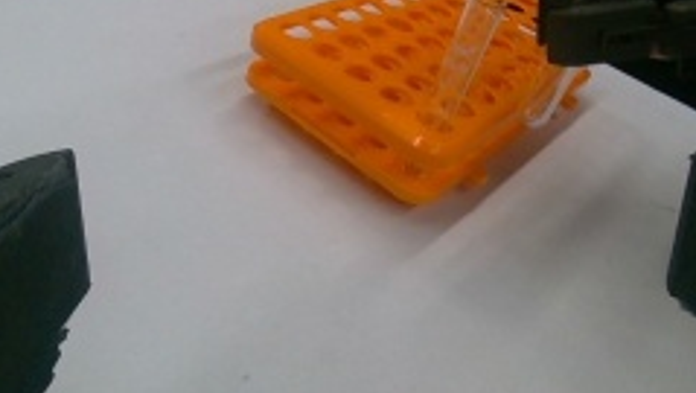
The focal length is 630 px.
depth at the surface at (388, 336) = 0.261 m
distance camera to the surface at (135, 347) = 0.223 m
camera depth of the surface at (202, 222) = 0.276 m
distance from camera to the surface at (653, 53) = 0.254 m
the surface at (572, 374) distance from viewpoint = 0.274 m
distance from the surface at (135, 347) to the surface at (48, 211) = 0.157 m
3D dist the surface at (202, 222) to the surface at (572, 374) = 0.170 m
